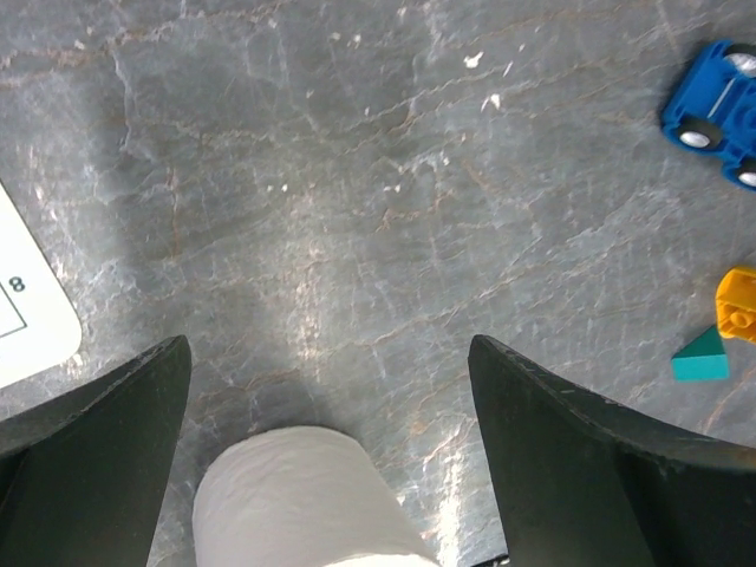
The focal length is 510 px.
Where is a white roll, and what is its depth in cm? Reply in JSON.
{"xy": [295, 508], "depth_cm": 22.9}
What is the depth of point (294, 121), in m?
0.24
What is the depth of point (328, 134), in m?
0.25
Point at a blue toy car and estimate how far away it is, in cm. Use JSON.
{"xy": [743, 118], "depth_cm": 30.4}
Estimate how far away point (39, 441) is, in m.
0.08
